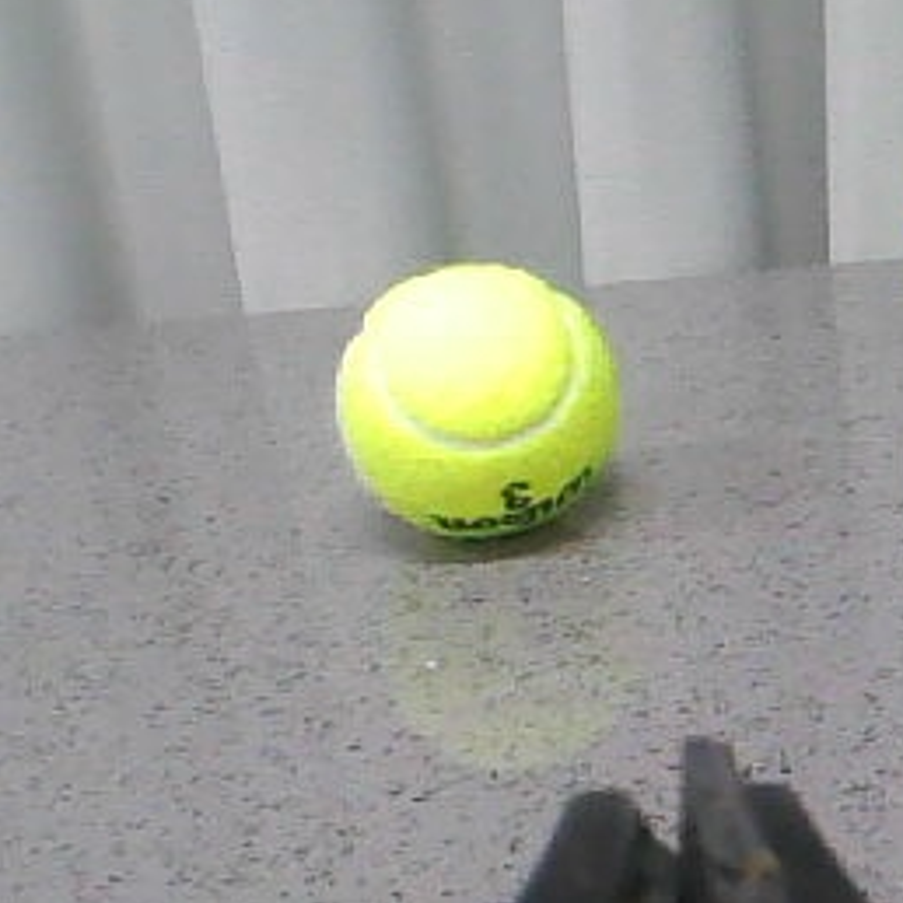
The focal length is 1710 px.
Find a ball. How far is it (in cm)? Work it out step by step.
Pixel: (477, 397)
Edge pixels: (337, 400), (617, 400)
Size in the image = 617 − 337 = 280 px
Physical size ≈ 6.8 cm
Depth = focal length × physical size / size in the image = 1710 × 6.8 / 280 = 41.5 cm
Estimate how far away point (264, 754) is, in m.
0.348
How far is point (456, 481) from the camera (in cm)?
40.7
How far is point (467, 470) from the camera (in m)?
0.406
